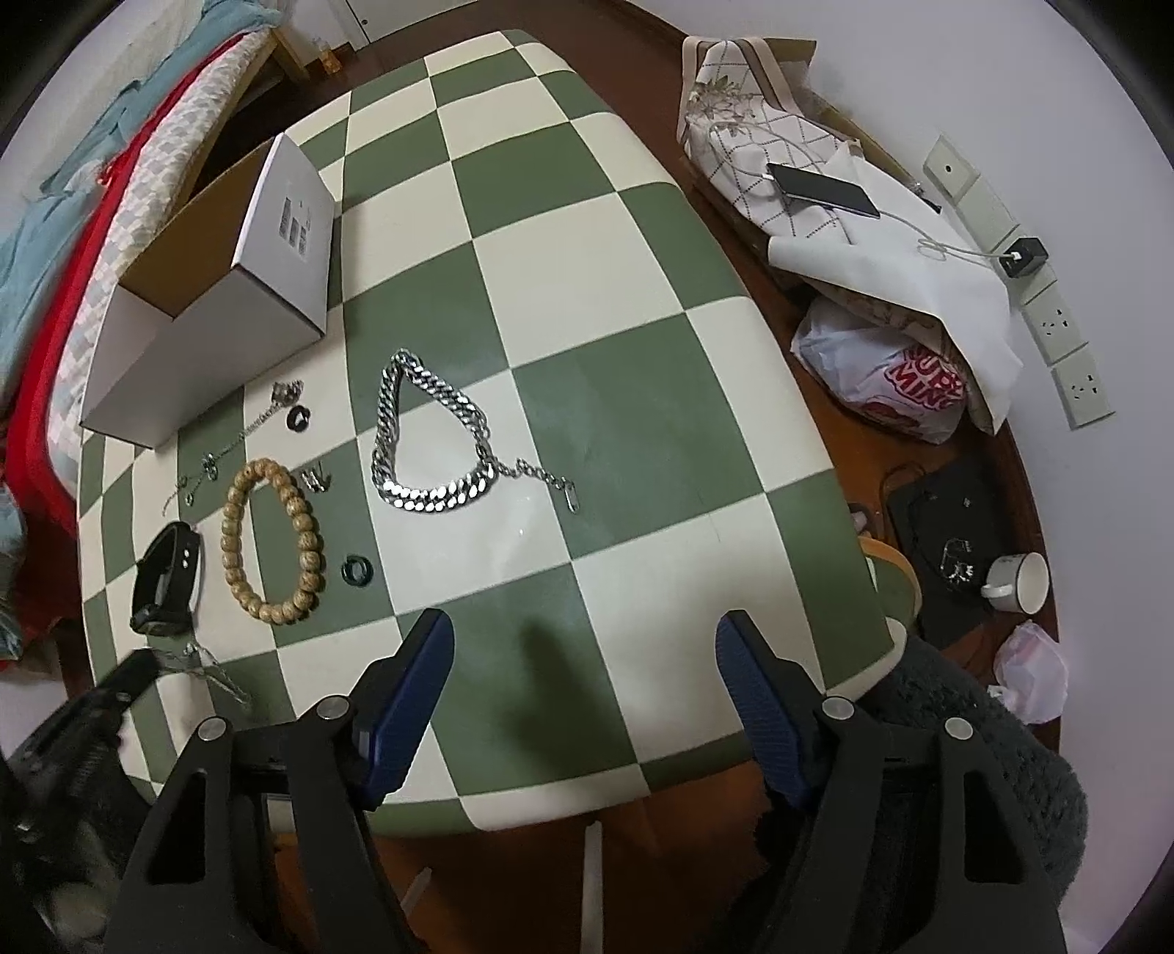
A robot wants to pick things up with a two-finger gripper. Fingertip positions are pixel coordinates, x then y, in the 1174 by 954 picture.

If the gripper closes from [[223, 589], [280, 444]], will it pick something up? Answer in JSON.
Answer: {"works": true}

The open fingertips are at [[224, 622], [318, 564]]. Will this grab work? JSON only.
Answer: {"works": false, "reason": "finger_hits_object"}

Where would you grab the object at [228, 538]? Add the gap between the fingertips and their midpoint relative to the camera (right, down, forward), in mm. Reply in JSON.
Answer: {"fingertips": [[271, 451], [275, 632]], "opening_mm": 90, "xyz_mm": [-153, 20, 181]}

